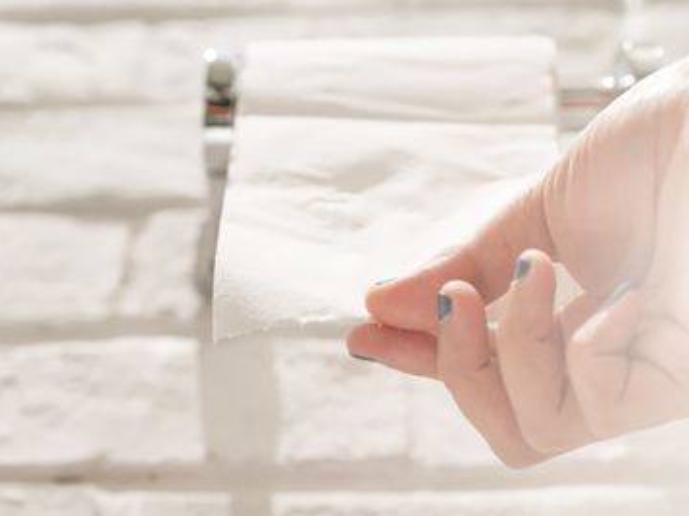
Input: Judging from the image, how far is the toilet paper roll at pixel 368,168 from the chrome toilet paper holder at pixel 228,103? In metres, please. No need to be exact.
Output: approx 0.06 metres
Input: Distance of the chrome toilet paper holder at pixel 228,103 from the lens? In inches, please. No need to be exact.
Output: I'd estimate 23 inches.
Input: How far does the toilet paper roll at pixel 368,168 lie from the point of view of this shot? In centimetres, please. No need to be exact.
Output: Maybe 56 centimetres.
